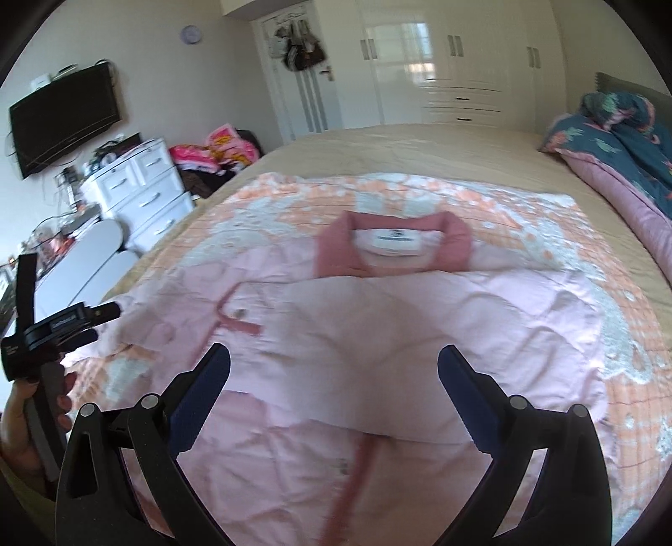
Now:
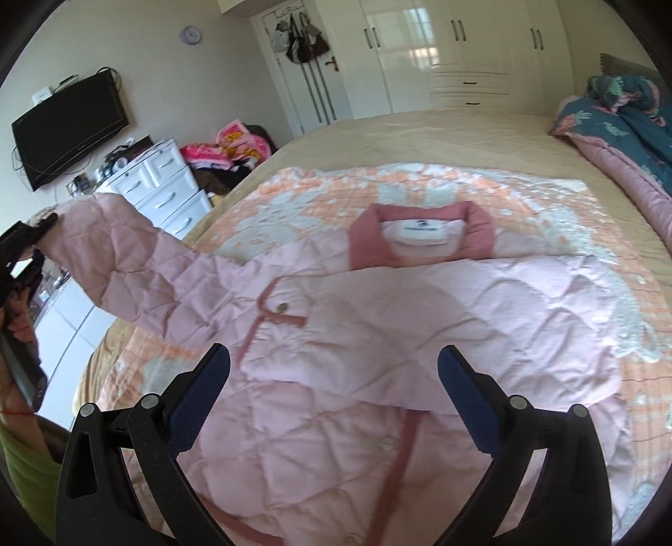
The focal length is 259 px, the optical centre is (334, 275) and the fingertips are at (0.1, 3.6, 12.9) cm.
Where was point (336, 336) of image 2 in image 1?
[290, 347]
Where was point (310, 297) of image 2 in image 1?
[268, 304]
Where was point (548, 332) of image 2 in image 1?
[527, 353]
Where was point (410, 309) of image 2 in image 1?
[372, 322]
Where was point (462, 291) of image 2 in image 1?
[432, 305]
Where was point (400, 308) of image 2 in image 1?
[362, 321]
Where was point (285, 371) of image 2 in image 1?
[236, 381]
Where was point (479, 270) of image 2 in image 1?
[452, 283]
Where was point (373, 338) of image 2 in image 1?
[329, 351]
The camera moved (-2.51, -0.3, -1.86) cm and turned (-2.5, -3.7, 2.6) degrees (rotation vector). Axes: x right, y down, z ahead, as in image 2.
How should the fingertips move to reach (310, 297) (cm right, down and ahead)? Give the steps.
Same point in image 1: (268, 304)
Lens distortion: too large to triangulate
Depth by eye ≈ 30.9 cm
Right of the camera = (x − centre x) × depth / focal length = (310 − 334) × 30.9 / 259 = -2.9 cm
Down from the camera = (y − centre y) × depth / focal length = (297 − 275) × 30.9 / 259 = 2.6 cm
From the fingertips = (right, down, depth) − fingertips = (-2.9, 2.6, 30.9) − (0.1, 3.6, 12.9) = (-3.0, -1.0, 18.0) cm
Is that point where the fingertips would close? no
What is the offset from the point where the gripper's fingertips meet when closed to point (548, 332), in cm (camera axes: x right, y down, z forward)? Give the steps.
Same point in image 1: (527, 353)
Lens distortion: too large to triangulate
Depth by eye ≈ 18.5 cm
Right of the camera ≈ 21.1 cm
Down from the camera ≈ 5.6 cm
From the fingertips = (right, down, depth) − fingertips = (21.1, 5.6, 18.5) − (0.1, 3.6, 12.9) = (21.0, 2.0, 5.6) cm
Is that point where the fingertips would close? no
